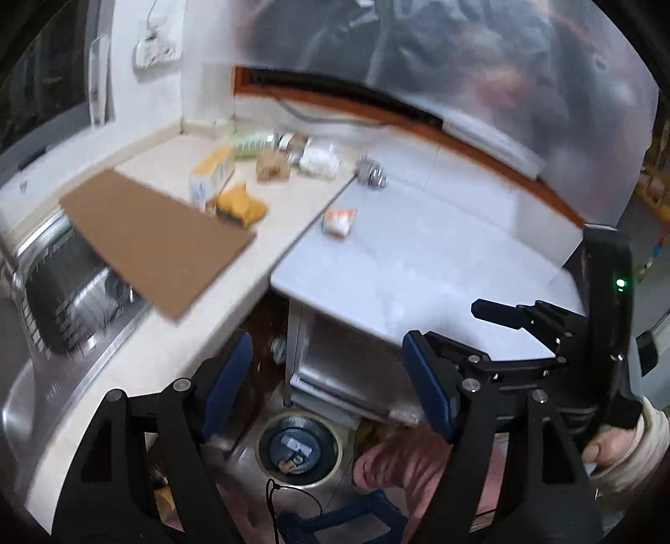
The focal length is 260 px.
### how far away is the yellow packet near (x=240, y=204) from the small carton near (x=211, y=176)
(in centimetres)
9.9

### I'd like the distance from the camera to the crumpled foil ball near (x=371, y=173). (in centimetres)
52.5

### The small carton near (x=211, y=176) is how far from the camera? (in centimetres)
38.8

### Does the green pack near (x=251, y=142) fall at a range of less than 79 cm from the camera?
Yes.

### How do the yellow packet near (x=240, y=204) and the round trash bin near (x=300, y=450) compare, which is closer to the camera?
yellow packet

